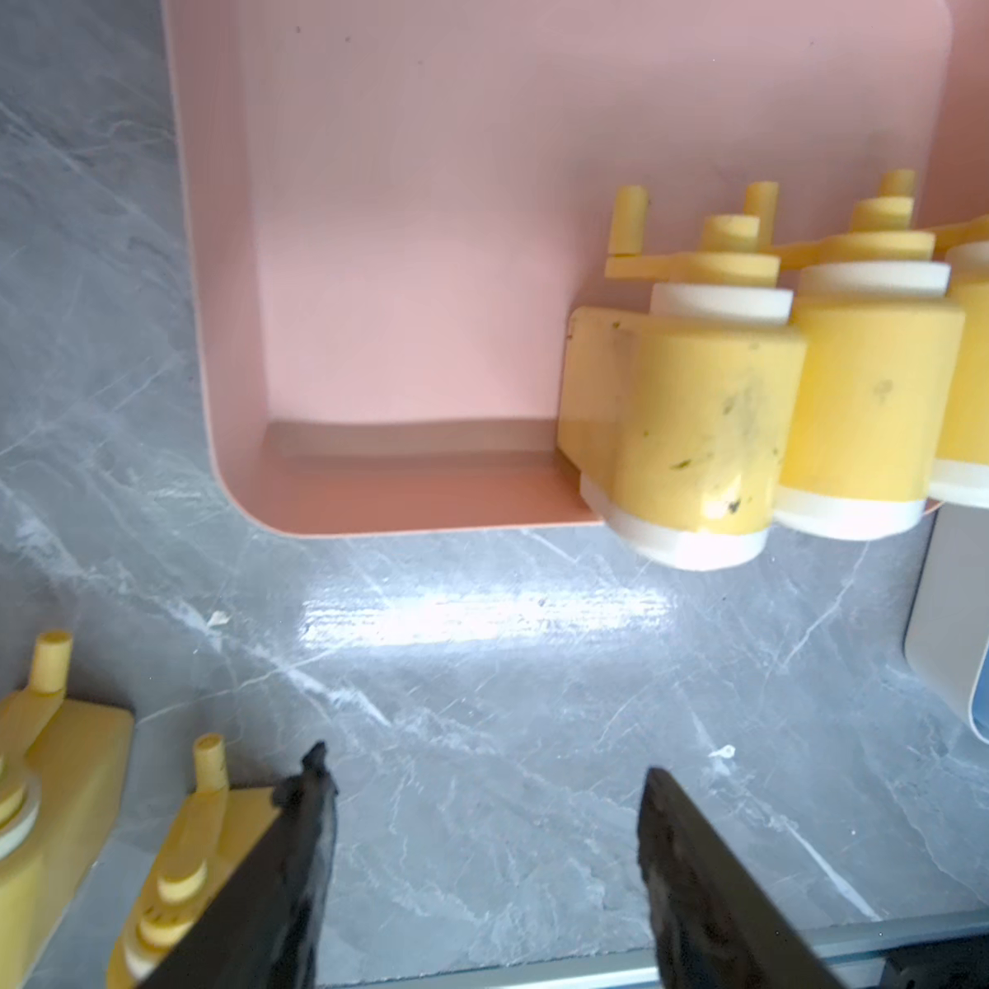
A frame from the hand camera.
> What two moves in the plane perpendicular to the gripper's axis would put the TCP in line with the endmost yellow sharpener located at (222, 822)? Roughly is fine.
10 cm left / 12 cm down.
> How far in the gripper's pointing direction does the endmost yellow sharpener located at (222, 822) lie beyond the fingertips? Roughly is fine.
Approx. 7 cm.
